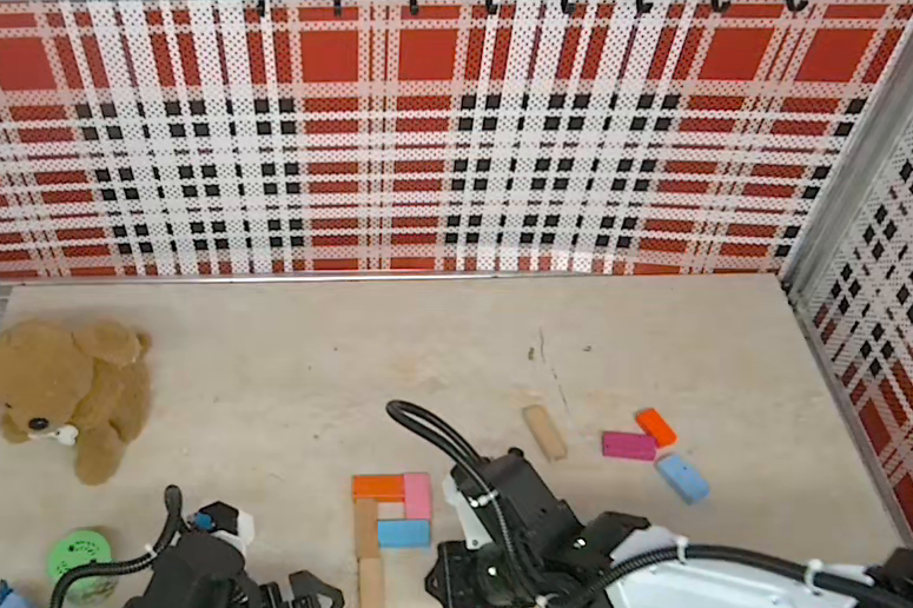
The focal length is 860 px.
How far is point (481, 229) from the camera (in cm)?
123.7
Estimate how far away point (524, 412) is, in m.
1.080
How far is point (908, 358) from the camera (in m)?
1.032
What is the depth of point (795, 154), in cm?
111.6
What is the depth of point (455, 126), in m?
1.094
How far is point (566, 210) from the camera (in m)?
1.213
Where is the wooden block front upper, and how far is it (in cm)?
(372, 569), 94.9 cm
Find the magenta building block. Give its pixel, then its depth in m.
(612, 441), 1.058 m
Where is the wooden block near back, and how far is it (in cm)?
(551, 441), 105.6 cm
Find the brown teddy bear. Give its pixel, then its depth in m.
(86, 388), 0.957 m
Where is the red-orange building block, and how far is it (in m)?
(649, 418), 1.075 m
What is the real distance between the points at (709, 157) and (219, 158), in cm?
64.0
